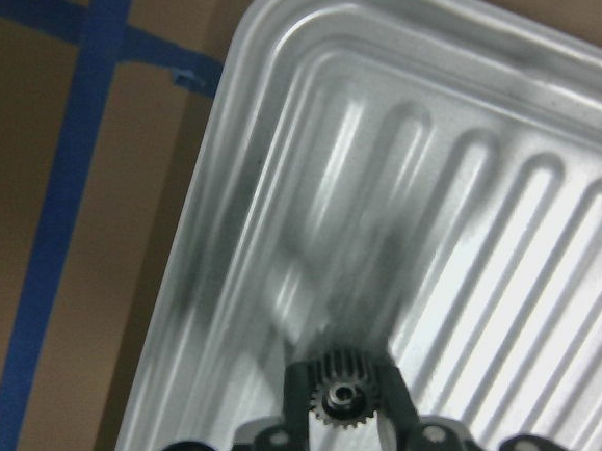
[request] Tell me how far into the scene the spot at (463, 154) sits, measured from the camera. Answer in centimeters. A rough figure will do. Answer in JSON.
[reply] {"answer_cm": 13}
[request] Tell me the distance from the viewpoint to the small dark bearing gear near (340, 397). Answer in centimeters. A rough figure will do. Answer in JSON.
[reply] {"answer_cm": 15}
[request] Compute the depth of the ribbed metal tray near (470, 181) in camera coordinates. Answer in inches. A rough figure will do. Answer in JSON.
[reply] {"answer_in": 5}
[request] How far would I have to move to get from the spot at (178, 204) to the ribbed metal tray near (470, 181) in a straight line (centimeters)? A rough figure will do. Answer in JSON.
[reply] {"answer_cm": 8}
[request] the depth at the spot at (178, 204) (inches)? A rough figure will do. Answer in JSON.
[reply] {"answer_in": 5}
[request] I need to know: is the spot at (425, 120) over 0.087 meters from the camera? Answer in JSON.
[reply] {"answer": true}
